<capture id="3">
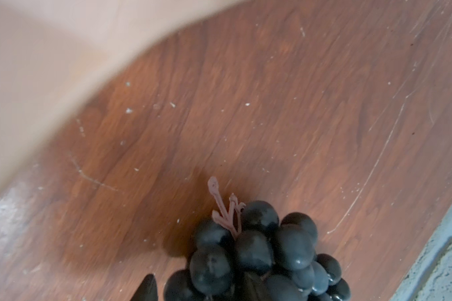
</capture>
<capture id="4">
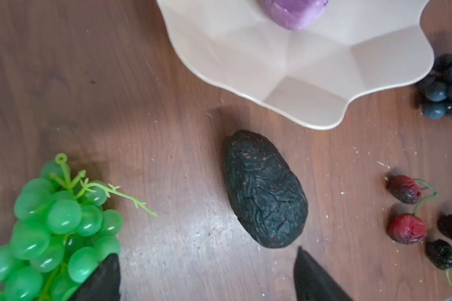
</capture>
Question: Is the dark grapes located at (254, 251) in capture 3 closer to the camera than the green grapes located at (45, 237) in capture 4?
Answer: yes

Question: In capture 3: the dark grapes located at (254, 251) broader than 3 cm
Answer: no

